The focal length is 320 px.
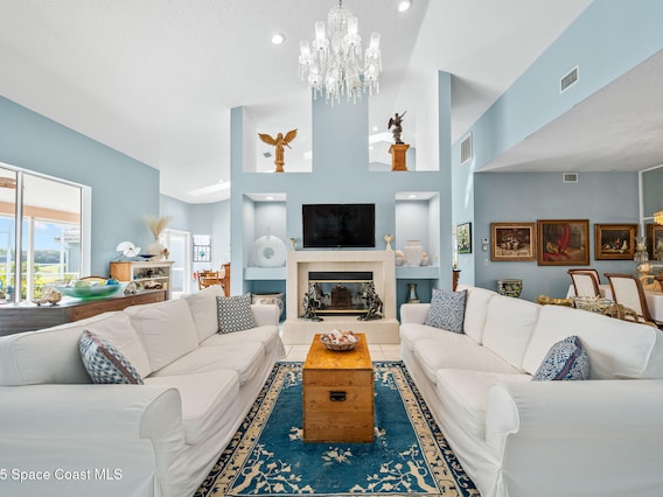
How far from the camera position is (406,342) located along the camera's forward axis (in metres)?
3.24

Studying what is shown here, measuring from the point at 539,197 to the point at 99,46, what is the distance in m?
6.72

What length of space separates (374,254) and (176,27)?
11.4 ft

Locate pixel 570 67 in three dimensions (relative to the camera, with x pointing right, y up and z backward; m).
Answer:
(2.43, 1.84, -3.24)

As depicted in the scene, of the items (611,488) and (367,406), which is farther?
(367,406)

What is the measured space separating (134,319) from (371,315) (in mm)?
3040

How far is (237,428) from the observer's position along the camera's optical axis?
219cm

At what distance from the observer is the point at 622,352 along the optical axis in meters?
1.54

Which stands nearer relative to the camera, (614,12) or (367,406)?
(367,406)

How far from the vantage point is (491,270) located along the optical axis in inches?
231

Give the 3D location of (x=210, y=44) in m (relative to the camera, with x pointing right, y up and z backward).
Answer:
(-1.32, 2.23, -3.57)

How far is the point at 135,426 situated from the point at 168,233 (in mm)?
8401

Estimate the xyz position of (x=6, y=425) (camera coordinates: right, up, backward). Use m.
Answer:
(-1.38, -0.75, -1.40)

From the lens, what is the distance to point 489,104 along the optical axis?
17.0ft

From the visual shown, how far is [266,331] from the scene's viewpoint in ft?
10.6

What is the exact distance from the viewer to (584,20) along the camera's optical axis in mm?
3015

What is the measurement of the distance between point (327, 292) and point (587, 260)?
15.7 ft

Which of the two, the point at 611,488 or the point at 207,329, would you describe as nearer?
the point at 611,488

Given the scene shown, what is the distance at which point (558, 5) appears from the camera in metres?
3.07

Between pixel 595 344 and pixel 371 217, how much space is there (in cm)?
351

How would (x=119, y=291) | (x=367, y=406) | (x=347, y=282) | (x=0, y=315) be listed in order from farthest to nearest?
(x=347, y=282)
(x=119, y=291)
(x=0, y=315)
(x=367, y=406)

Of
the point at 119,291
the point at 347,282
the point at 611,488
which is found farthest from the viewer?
the point at 347,282

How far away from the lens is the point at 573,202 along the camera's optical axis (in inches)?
229
